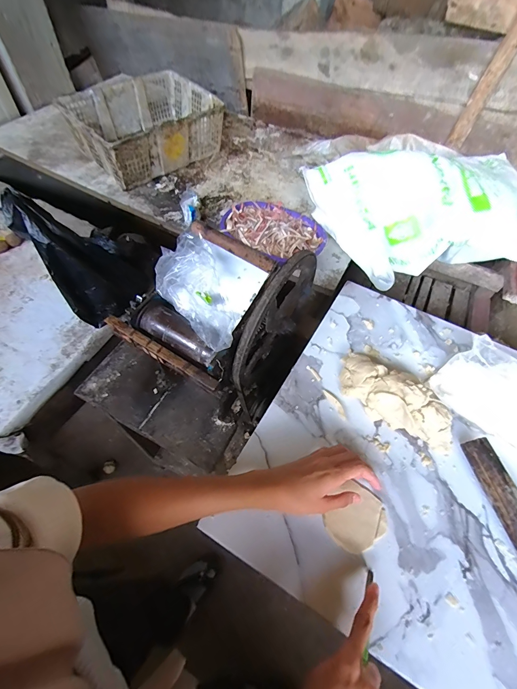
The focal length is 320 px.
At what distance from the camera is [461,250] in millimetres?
941

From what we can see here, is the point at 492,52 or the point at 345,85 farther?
the point at 345,85

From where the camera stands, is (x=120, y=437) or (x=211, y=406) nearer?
(x=211, y=406)

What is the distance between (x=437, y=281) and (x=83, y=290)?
3.765 feet

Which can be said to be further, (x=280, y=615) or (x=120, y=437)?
(x=120, y=437)

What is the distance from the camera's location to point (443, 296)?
1.152m

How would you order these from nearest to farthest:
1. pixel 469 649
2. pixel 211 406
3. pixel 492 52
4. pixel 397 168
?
pixel 469 649, pixel 211 406, pixel 397 168, pixel 492 52

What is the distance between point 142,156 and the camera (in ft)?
3.416

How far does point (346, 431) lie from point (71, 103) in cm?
141.1

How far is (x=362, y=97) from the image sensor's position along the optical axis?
1.237 metres

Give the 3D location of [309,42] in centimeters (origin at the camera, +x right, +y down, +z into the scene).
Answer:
(18.4, -109.9, 116.6)

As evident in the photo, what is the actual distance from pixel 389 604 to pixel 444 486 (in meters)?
0.160

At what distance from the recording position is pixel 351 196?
95.3cm

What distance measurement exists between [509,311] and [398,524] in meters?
0.997

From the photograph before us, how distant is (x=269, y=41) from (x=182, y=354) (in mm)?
1335

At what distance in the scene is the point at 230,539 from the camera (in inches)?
15.17

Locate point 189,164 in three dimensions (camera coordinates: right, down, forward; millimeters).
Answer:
(-255, -665, 1180)

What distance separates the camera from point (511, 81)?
1.043 m

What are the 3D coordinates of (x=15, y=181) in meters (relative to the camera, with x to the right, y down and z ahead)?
(-0.958, -0.642, 1.263)

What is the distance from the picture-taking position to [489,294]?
103.9cm

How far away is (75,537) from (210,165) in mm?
1231

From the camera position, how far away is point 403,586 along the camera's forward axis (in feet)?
1.197

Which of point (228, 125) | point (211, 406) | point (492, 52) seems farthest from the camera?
point (228, 125)
